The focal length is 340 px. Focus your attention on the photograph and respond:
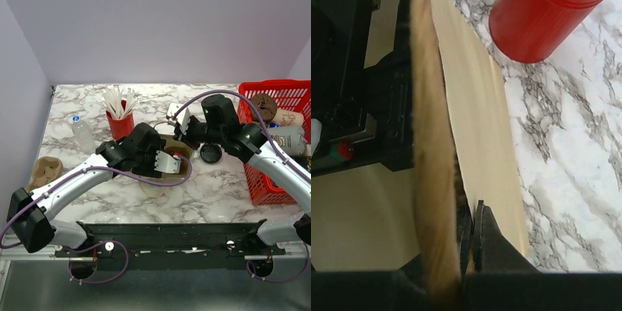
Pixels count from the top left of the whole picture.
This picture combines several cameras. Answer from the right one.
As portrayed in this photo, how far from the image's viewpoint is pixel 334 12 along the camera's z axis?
0.533 feet

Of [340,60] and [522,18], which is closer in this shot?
[340,60]

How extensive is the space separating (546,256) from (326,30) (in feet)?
1.253

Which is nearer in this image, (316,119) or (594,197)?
(316,119)

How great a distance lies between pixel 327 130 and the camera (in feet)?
0.450

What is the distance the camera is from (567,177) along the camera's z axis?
0.463 meters

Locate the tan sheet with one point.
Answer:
(428, 132)

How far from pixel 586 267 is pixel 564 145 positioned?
0.559 ft

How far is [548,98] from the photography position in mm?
478

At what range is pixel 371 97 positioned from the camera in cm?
15.4

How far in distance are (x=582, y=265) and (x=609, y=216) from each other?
0.081m

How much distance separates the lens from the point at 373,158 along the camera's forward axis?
0.140 meters

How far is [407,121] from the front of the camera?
5.49 inches

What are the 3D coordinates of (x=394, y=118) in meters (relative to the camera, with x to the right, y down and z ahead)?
(-0.029, -0.015, 0.143)

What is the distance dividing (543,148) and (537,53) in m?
0.129

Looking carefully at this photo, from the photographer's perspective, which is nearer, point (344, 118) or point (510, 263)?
point (510, 263)

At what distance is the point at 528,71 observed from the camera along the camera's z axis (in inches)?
18.84

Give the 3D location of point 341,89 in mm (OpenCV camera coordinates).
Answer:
(-49, -26, 138)
